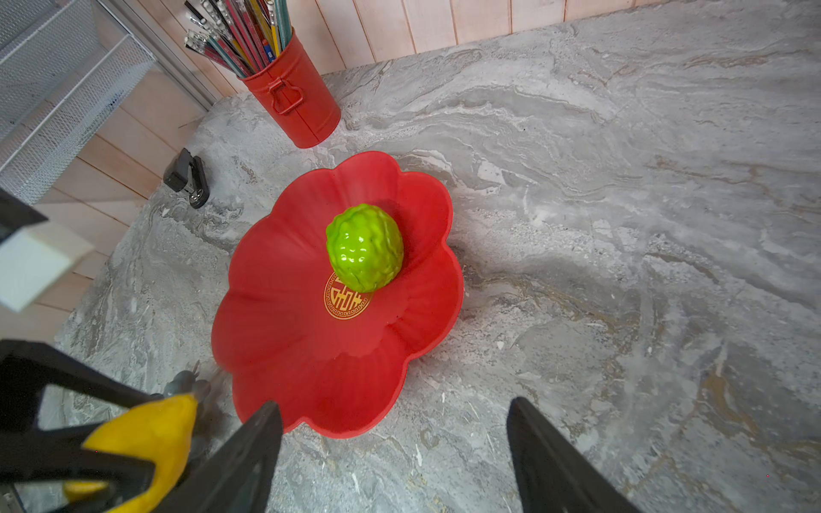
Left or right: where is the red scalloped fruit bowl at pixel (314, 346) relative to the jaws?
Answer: Left.
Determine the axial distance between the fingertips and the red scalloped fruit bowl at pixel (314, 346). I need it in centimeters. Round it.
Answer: Around 16 centimeters.
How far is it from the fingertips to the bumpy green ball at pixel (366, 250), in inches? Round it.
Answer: Around 6 inches.
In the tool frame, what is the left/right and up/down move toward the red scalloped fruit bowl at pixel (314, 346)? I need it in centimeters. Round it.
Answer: 7 centimeters to the left / 12 centimeters down.
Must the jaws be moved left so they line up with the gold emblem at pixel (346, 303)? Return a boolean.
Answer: True
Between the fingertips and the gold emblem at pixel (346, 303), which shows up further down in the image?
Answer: The fingertips.
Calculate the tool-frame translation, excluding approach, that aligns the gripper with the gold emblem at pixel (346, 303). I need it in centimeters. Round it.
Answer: 4 centimeters to the left / 9 centimeters down.
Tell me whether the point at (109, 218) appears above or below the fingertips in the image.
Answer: Above.
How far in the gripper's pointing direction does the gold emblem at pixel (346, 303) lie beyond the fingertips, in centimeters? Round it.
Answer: Around 18 centimeters.
